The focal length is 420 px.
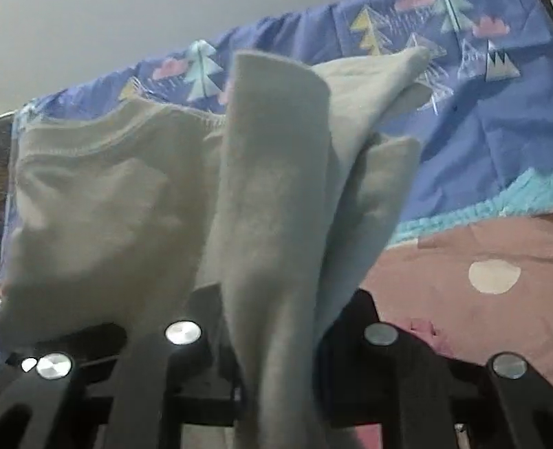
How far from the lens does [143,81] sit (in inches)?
37.51

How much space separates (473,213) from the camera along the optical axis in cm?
68.3

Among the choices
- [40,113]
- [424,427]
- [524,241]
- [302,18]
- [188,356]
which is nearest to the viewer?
[424,427]

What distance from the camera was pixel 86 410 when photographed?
7.3 cm

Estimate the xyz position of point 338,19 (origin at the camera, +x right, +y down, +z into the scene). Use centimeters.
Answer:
(13.9, -44.5, 84.4)

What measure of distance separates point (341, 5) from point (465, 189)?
1.594 ft

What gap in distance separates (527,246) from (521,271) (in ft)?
0.16

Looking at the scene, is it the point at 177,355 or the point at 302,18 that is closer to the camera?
the point at 177,355

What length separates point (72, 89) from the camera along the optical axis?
1021 mm

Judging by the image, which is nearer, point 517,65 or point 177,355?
point 177,355

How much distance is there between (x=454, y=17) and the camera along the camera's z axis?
0.78m

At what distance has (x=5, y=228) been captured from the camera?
99.2cm

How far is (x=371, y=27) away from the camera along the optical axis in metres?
0.83

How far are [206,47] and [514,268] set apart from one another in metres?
0.79

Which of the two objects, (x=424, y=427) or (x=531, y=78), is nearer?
(x=424, y=427)

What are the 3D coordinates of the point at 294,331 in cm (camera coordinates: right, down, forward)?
(0.4, 2.3, 8.7)

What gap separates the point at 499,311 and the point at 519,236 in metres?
0.14

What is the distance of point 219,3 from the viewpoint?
3.199ft

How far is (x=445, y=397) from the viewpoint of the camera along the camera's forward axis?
7.0 cm

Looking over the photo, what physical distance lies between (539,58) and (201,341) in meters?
0.93

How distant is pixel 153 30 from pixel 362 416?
114.7 centimetres

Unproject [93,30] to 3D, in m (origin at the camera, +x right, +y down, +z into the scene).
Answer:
(-0.534, -0.538, 1.044)

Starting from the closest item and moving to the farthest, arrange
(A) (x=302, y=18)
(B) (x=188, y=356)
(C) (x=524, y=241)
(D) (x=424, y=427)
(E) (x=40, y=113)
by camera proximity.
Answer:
1. (D) (x=424, y=427)
2. (B) (x=188, y=356)
3. (C) (x=524, y=241)
4. (A) (x=302, y=18)
5. (E) (x=40, y=113)
